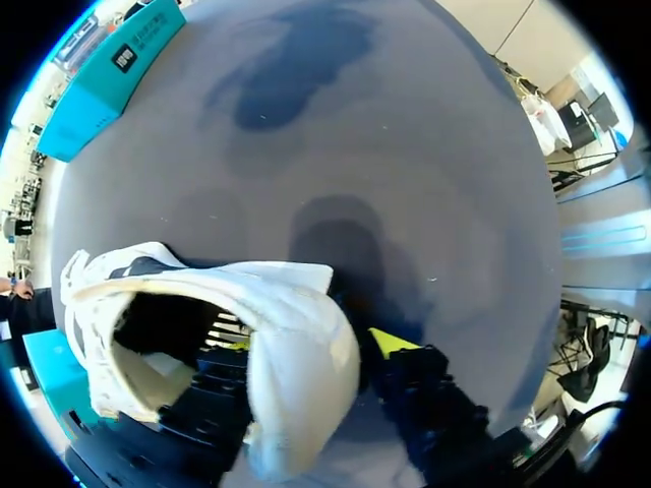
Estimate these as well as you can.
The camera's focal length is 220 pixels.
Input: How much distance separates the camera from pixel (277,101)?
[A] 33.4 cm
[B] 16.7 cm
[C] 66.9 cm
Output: B
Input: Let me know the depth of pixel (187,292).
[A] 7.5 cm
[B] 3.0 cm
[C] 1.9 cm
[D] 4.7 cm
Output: A
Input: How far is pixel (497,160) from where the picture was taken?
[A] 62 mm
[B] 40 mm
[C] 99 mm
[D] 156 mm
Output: D
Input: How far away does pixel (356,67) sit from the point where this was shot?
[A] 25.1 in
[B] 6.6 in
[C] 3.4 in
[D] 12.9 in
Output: B
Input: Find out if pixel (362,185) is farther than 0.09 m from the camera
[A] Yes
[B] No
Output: A
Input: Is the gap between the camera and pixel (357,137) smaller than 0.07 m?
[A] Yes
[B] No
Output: B
